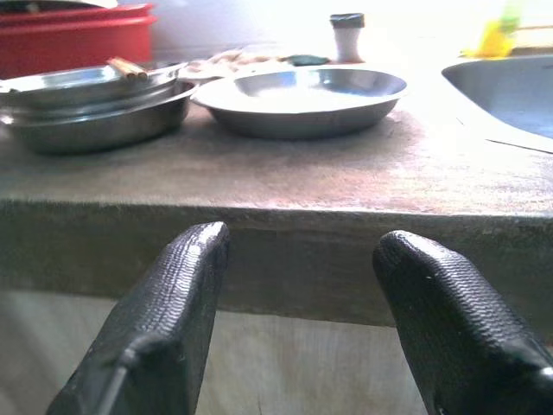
From where the picture was taken, the surface at 286,354 is about 10.7 inches away.
The surface at 308,336 lies at a distance from the surface at 492,175 of about 6.3 inches.
The surface at 517,277 and the surface at 349,38 are 18.5 inches apart.
Out of the surface at 492,175 and the surface at 349,38, closest to the camera is the surface at 492,175.
